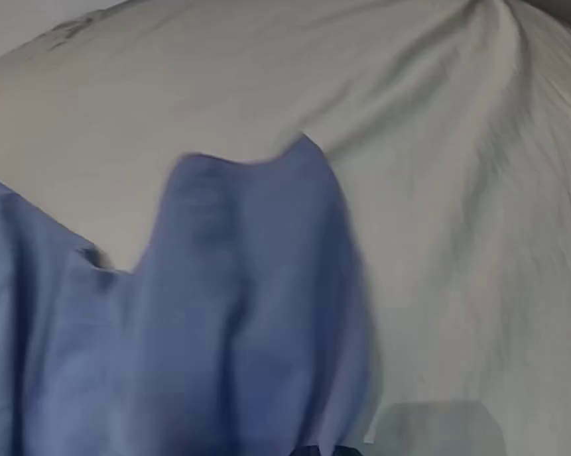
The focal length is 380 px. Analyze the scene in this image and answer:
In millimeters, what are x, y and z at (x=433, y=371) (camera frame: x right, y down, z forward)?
(61, 59, 139)

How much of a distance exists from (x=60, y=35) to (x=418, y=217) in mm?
1292

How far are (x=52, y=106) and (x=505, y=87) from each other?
55.6cm

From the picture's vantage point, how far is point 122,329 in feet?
0.572

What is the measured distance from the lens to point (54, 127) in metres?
0.397

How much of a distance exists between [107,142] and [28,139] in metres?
0.168

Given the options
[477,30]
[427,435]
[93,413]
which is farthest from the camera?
[477,30]

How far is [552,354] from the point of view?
0.132m

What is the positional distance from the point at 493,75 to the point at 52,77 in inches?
27.53

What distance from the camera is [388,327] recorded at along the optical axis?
6.17 inches

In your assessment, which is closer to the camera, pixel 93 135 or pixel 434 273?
pixel 434 273

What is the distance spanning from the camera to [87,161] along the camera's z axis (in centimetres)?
31.3

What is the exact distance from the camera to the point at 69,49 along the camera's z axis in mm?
753

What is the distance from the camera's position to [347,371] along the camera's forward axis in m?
0.143

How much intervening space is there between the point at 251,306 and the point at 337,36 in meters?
0.399

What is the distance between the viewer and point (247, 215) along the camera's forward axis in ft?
0.694

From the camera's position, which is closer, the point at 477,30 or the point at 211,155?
the point at 211,155

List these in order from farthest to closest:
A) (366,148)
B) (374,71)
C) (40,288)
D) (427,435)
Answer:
1. (374,71)
2. (366,148)
3. (40,288)
4. (427,435)

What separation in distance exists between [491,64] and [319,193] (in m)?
0.282

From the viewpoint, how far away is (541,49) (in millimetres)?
390

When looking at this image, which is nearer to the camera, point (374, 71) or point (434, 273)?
point (434, 273)

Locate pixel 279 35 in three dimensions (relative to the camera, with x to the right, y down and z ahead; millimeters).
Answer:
(-14, -260, 471)

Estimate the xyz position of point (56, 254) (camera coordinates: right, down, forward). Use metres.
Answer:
(-0.154, 0.013, 0.225)
